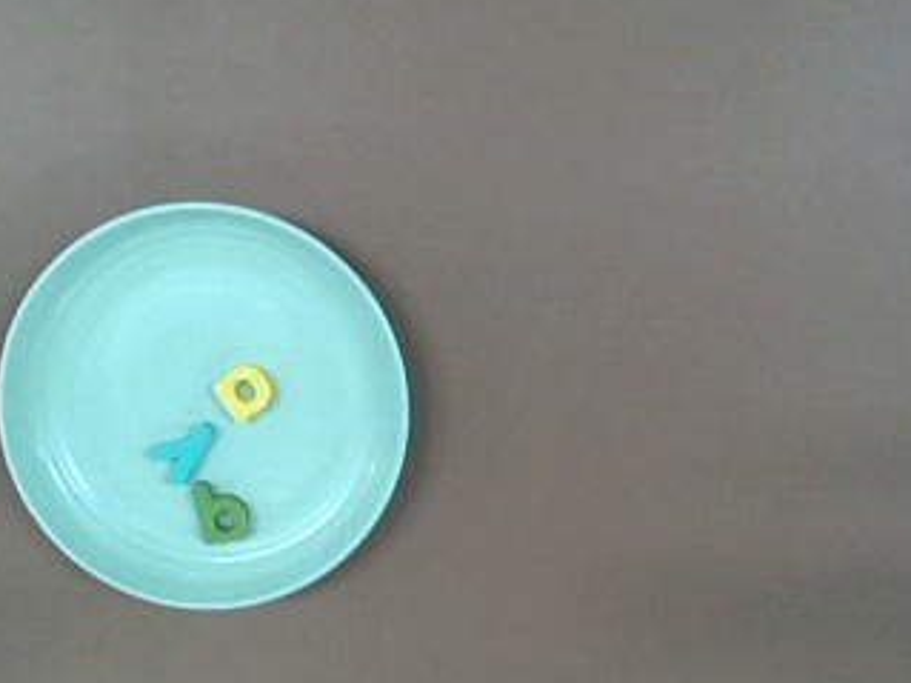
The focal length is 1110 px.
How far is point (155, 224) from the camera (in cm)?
52.5
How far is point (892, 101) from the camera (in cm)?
53.3
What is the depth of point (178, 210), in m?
0.517
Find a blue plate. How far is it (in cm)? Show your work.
Pixel: (169, 298)
Edges: (202, 204), (202, 607)
Size in pixels = 607 - 204 = 403 px
Real size ≈ 19.9 cm
Distance = focal length · real size / size in pixels = 1110 · 19.9 / 403 = 54.8 cm
